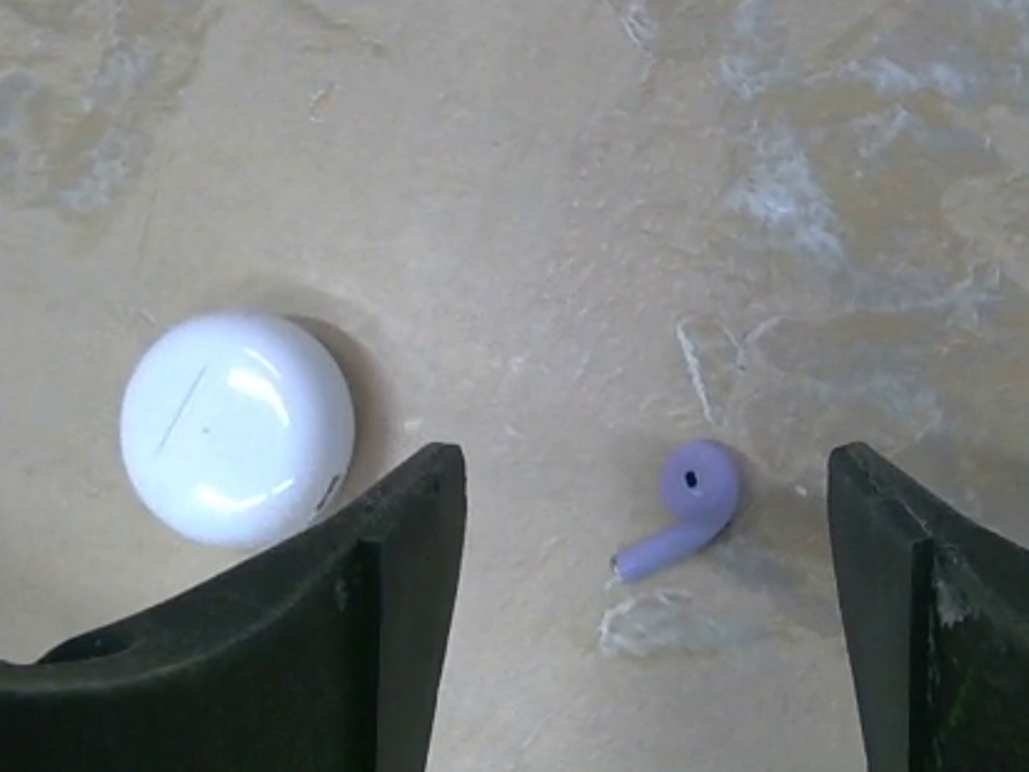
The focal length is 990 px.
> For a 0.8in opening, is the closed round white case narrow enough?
nope
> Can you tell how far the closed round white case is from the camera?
7.7in
